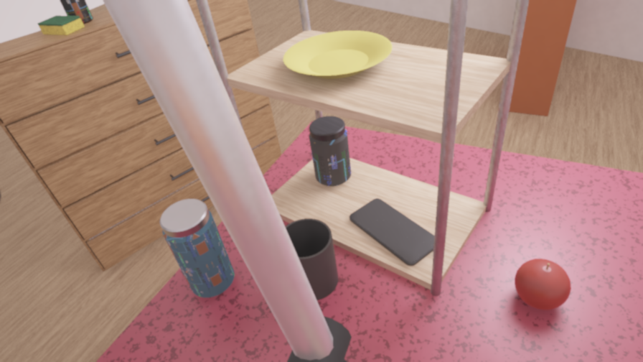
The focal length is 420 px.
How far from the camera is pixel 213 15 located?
4.758 feet

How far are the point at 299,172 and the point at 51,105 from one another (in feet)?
2.850

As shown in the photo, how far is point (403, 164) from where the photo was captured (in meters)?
0.848

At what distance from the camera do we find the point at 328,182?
31.05 inches

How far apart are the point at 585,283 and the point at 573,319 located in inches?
2.70

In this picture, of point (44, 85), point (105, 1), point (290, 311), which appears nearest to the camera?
point (105, 1)

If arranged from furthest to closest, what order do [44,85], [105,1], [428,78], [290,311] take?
[44,85], [428,78], [290,311], [105,1]

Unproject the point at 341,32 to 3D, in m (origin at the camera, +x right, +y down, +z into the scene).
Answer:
(0.031, -0.231, 0.655)

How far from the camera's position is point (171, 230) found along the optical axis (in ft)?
1.832

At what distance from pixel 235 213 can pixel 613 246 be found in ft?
1.982

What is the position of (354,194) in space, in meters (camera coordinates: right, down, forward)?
(0.060, 0.025, 0.776)

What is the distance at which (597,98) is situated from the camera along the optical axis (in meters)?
2.086

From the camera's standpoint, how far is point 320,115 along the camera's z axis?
2.758 feet

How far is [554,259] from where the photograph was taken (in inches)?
24.69

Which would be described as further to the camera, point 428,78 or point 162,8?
point 428,78

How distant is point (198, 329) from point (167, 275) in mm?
1008

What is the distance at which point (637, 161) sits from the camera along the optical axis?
1.695 meters

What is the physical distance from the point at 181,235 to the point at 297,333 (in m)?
0.244

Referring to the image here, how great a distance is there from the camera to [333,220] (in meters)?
0.730

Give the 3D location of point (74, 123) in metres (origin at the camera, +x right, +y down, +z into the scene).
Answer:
(-0.764, -0.178, 1.295)

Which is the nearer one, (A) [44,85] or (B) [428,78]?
(B) [428,78]

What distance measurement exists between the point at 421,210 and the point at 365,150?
229mm

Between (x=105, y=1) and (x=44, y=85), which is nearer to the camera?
(x=105, y=1)
